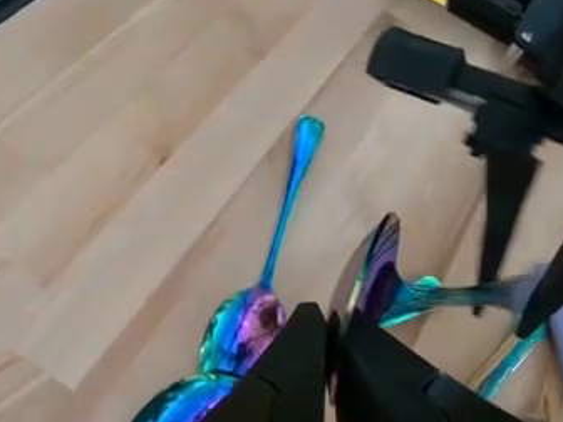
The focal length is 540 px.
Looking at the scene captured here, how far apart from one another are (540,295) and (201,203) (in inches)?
7.51

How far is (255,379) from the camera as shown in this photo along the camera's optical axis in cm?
7.2

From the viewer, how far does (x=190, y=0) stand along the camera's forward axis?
411 mm

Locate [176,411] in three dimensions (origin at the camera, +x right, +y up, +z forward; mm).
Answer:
(-50, -95, 253)

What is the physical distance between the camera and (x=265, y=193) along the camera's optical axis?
34.0cm

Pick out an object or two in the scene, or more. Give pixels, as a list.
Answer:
- handle (461, 297)

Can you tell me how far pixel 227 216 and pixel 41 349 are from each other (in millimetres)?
124

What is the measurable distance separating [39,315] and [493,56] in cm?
39.1

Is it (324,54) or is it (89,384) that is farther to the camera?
(324,54)

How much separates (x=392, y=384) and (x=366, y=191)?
290mm

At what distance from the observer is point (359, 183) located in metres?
0.36

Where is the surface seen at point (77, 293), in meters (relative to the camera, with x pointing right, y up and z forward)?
(-0.107, -0.044, 0.284)

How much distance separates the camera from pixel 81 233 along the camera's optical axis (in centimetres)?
30.1

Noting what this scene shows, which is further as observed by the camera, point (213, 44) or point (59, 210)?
point (213, 44)

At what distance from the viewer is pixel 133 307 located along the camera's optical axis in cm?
28.6

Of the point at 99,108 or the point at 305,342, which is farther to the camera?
the point at 99,108

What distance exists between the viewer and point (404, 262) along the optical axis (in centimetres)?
33.6

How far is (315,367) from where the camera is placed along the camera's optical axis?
76 mm
